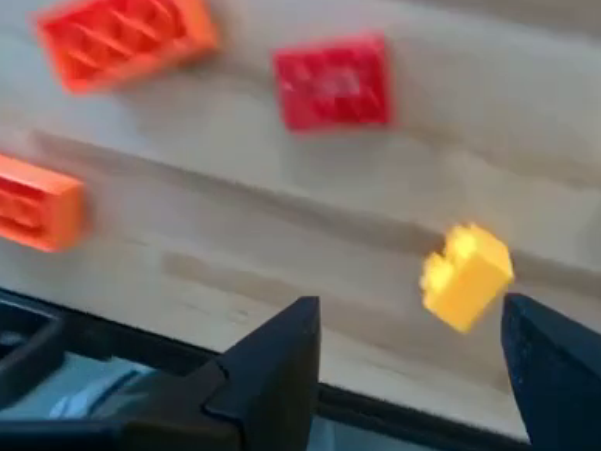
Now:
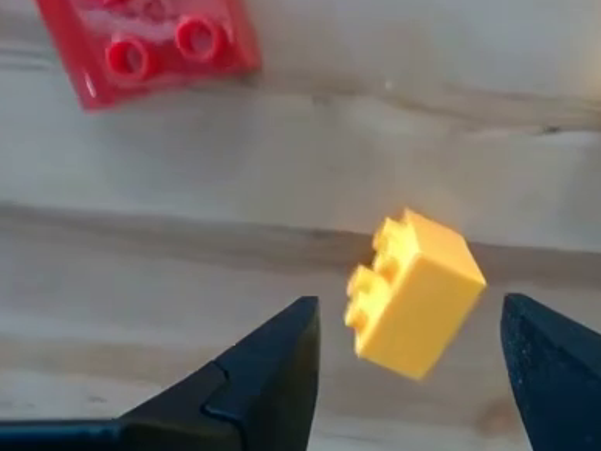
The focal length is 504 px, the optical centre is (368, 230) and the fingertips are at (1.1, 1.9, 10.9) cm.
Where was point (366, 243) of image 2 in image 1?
[440, 238]
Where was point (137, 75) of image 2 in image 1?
[324, 120]
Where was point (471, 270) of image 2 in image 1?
[507, 268]
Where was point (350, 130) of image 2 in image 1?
[443, 167]
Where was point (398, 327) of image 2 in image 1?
[454, 295]
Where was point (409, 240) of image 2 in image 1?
[469, 242]
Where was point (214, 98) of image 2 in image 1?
[365, 134]
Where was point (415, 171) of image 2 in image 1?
[482, 198]
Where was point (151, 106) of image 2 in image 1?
[325, 135]
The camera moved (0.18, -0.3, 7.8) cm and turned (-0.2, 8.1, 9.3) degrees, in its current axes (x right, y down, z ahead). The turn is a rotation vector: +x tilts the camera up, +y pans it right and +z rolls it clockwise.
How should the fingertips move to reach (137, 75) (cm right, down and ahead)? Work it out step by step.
In image 1: (324, 120)
Lens distortion: small
Corrected for the turn = (324, 120) rotated by (0.2, -8.1, -9.3) degrees = (233, 130)
Parallax in x = 233 - 137 = 96 px
Pixels from centre = 233 - 368 = -135 px
Depth = (focal length · move right - pixels from centre · move ahead) / parallax = (504 · 0.18 - (-135) · 7.8) / 96 = (90.72 - (-1053)) / 96 = 1143.72 / 96 = 11.9 cm
Right of the camera = (x - centre x) · depth / focal length = (137 - 368) · 11.9 / 504 = -5.5 cm
Down from the camera = (y - centre y) · depth / focal length = (75 - 230) · 11.9 / 504 = -3.7 cm
From the fingertips = (right, down, depth) - fingertips = (-5.5, -3.7, 11.9) - (1.1, 1.9, 10.9) = (-6.6, -5.6, 1.0) cm
Between the fingers? no
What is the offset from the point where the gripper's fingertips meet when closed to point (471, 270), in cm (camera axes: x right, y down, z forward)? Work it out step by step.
In image 1: (507, 268)
Lens distortion: small
Corrected for the turn = (507, 268) rotated by (0.2, -8.1, -9.3) degrees = (437, 249)
Parallax in x = 437 - 471 = -34 px
Pixels from centre = 437 - 368 = 69 px
Depth = (focal length · move right - pixels from centre · move ahead) / parallax = (504 · 0.18 - 69 · 7.8) / (-34) = (90.72 - 538.2) / (-34) = -447.48 / (-34) = 13.2 cm
Right of the camera = (x - centre x) · depth / focal length = (471 - 368) · 13.2 / 504 = 2.7 cm
Down from the camera = (y - centre y) · depth / focal length = (270 - 230) · 13.2 / 504 = 1.0 cm
From the fingertips = (right, down, depth) - fingertips = (2.7, 1.0, 13.2) - (1.1, 1.9, 10.9) = (1.6, -0.9, 2.3) cm
Between the fingers? no
